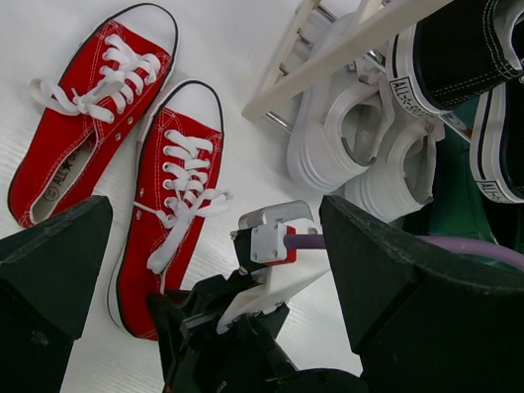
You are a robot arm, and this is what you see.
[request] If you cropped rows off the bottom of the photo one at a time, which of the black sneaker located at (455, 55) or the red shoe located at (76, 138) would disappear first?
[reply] The red shoe.
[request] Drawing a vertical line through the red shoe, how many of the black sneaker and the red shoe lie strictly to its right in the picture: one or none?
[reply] One.
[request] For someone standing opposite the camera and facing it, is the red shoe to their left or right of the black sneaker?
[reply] Right.
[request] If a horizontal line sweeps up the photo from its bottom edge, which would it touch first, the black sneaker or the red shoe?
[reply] The red shoe.
